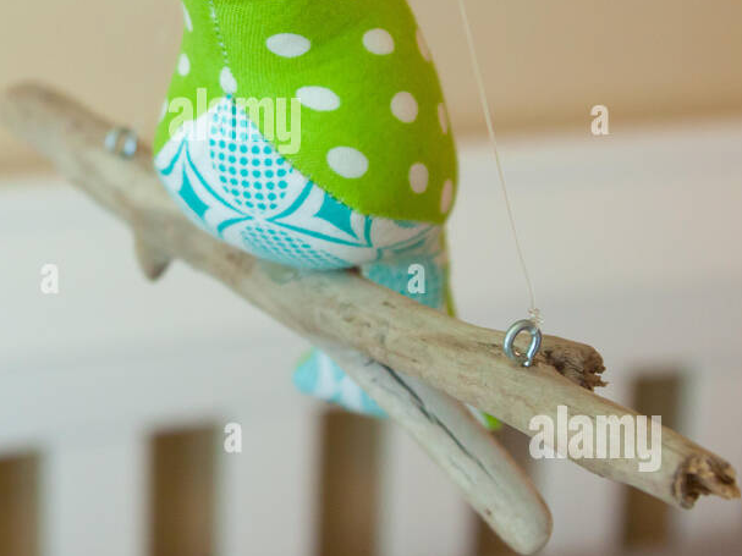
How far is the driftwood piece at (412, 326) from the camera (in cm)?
47.9
